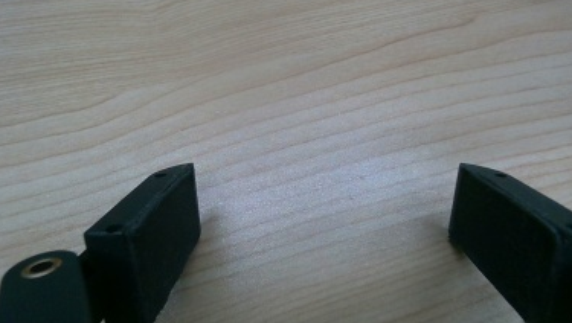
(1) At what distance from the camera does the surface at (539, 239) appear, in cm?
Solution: 6.0 centimetres.
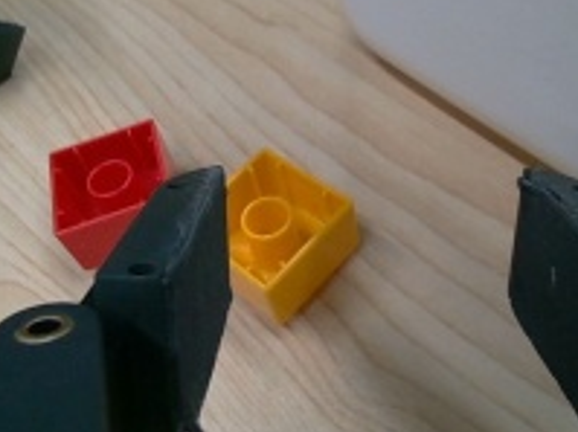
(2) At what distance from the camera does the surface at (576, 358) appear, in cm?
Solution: 8.3 centimetres.
